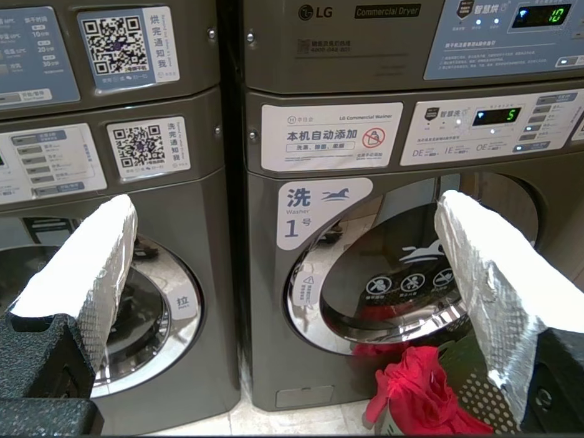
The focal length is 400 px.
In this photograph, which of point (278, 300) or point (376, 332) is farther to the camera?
point (376, 332)

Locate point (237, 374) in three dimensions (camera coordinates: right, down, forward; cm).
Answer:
(-14.7, 41.7, 107.2)

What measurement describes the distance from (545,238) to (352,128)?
22.70 inches

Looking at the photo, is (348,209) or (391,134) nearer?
(391,134)

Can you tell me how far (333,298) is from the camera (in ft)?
2.789

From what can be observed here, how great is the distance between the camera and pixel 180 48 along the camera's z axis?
0.469 metres

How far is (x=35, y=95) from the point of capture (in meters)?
0.440

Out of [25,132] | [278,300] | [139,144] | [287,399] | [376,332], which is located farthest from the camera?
[287,399]

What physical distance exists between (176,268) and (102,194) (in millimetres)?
211

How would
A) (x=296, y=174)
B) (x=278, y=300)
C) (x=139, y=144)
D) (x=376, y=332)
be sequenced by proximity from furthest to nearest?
(x=376, y=332), (x=278, y=300), (x=296, y=174), (x=139, y=144)

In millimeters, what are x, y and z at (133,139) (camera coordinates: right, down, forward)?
(-213, -107, 523)

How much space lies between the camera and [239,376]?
118.2cm

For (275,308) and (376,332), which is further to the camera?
(376,332)

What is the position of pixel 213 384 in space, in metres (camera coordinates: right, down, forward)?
(-0.205, 0.429, 1.029)

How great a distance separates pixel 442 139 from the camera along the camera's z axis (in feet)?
2.014

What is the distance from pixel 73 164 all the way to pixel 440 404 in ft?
3.278

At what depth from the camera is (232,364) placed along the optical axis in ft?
3.308

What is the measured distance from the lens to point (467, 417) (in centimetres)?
112.5

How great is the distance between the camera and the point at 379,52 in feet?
1.651

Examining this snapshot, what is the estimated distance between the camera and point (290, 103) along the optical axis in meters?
0.532

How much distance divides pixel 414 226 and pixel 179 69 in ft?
1.617

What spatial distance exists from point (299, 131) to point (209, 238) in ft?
0.825

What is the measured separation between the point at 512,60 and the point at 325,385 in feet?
2.882
